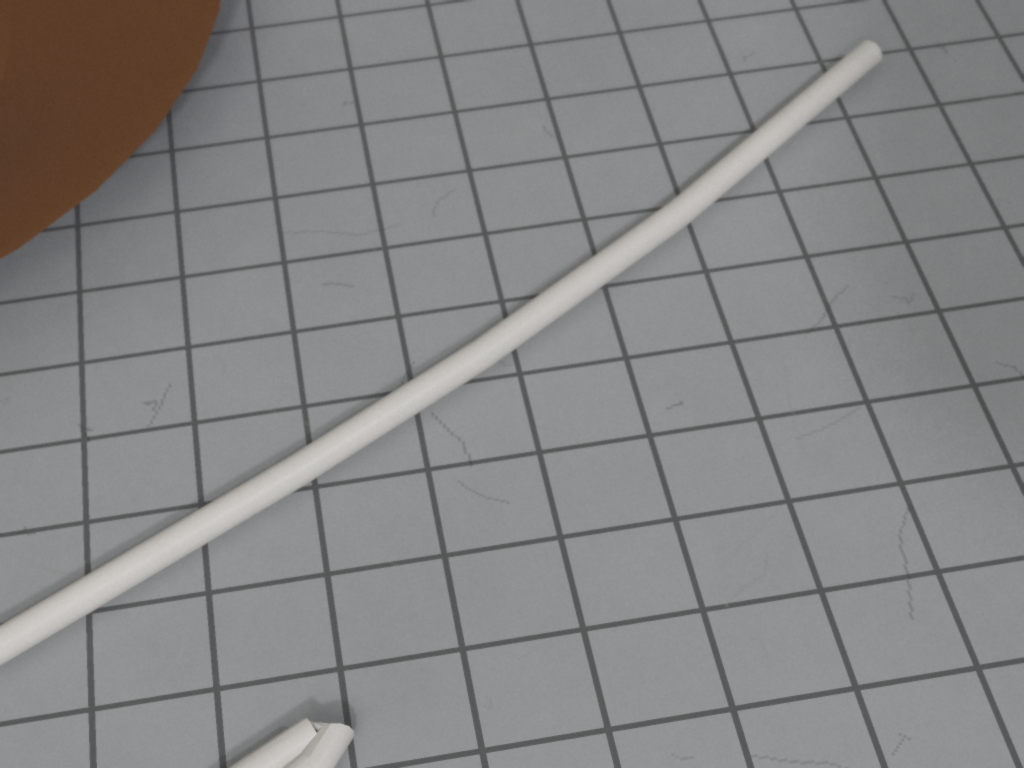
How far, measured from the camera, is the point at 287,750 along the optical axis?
280mm

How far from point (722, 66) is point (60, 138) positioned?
5.10 inches

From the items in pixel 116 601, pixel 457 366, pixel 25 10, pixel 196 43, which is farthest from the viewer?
pixel 25 10

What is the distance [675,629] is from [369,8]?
0.172 metres

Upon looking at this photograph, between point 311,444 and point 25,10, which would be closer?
point 311,444

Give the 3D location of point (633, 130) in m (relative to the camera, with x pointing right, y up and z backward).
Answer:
(0.023, 0.049, -0.382)

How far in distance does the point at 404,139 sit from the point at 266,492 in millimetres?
95

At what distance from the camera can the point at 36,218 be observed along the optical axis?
342 mm

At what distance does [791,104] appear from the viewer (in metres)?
0.378

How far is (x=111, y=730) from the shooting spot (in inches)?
11.41

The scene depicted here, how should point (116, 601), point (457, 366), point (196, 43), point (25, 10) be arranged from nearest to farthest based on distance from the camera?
point (116, 601) < point (457, 366) < point (196, 43) < point (25, 10)

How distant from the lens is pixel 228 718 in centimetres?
29.0

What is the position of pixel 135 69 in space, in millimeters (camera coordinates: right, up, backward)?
(-71, 59, -376)

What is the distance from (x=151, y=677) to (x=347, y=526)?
0.130 feet

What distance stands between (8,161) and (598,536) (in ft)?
0.445

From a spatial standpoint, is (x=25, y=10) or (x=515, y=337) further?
(x=25, y=10)

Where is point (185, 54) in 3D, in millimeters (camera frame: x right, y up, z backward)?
(-61, 62, -373)

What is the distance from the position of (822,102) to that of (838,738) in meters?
0.143

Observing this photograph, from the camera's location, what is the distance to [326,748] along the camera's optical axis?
0.919ft

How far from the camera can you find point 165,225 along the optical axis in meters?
0.368

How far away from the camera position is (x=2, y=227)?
34.3 cm

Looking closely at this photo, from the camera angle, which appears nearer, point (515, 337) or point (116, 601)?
point (116, 601)

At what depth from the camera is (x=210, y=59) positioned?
1.325 feet
